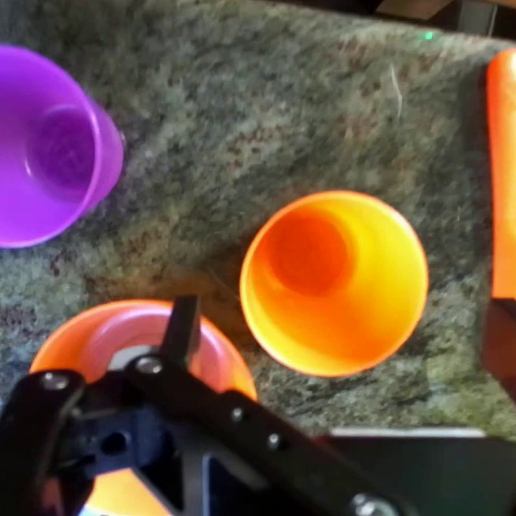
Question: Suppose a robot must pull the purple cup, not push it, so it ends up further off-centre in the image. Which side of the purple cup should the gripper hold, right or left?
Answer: Left

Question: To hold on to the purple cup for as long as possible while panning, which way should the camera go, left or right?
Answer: Left

